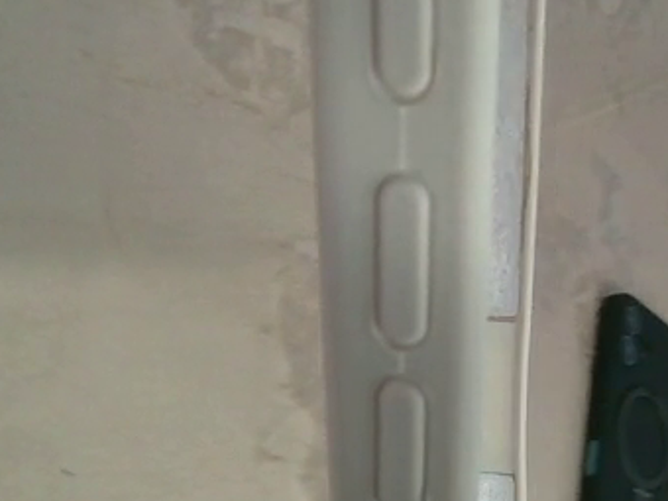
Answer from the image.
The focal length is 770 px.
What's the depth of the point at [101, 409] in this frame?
23.9 centimeters.
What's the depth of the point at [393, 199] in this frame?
4.9 centimeters.
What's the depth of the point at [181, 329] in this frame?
26.2 centimeters.
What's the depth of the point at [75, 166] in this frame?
25.4 centimeters.
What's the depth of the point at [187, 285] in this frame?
26.7 centimeters.
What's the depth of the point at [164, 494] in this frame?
24.4 centimeters.
